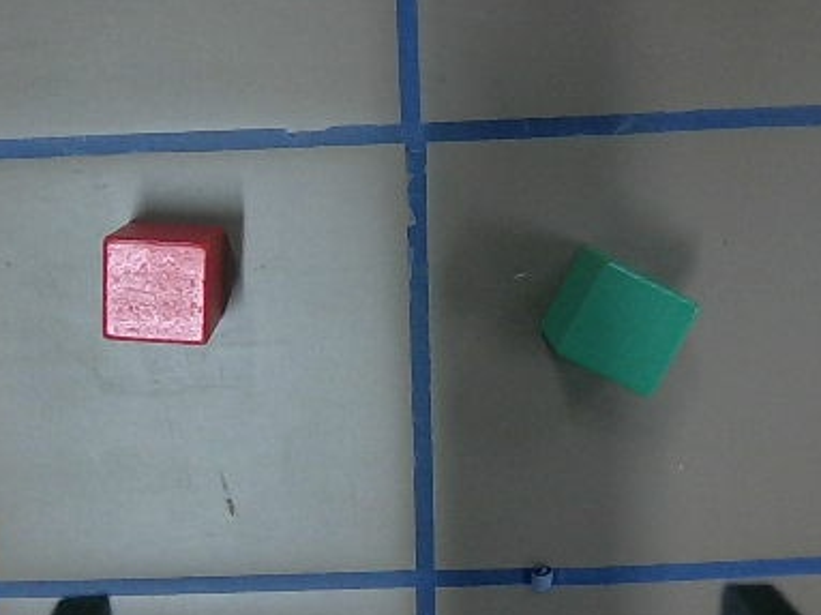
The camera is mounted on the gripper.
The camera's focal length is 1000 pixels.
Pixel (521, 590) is 0.0 in above the table.
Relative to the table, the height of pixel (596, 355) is 1.7 in.
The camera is 19.5 in above the table.
